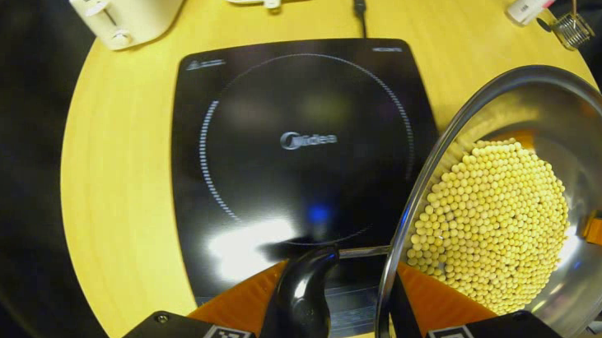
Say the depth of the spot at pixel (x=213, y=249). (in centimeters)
22.1
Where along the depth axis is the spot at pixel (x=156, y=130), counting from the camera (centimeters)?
28.2
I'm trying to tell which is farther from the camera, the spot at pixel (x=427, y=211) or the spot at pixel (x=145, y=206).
spot at pixel (x=145, y=206)
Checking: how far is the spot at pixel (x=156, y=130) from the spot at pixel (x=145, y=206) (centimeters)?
10.2
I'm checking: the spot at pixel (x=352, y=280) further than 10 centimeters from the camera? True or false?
True
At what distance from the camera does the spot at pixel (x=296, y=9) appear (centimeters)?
32.3
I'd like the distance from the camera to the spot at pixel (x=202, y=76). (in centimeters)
24.9
